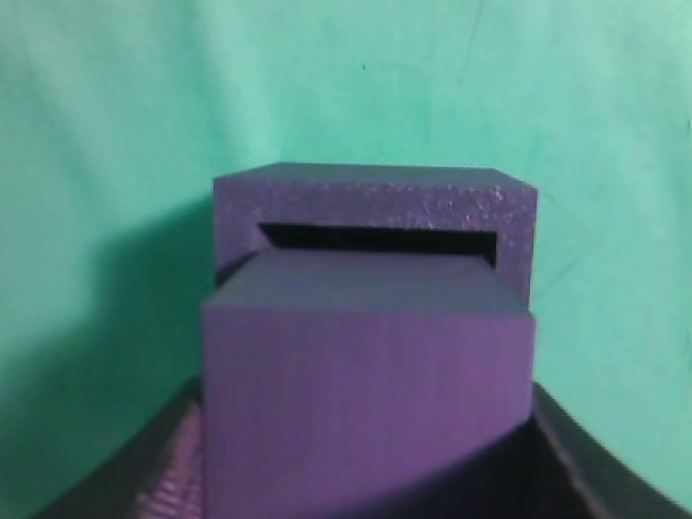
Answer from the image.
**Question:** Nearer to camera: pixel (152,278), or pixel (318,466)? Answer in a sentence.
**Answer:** The closer one is pixel (318,466).

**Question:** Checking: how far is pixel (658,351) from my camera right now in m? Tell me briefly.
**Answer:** 0.236 m from the camera.

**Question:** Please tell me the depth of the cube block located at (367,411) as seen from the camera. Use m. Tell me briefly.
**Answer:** Close to 0.101 m.

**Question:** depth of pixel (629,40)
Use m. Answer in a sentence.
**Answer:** That's 0.218 m.

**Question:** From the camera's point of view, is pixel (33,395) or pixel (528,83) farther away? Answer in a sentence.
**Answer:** Pixel (33,395) lies farther out.

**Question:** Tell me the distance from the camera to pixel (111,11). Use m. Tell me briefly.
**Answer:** Depth: 0.236 m.

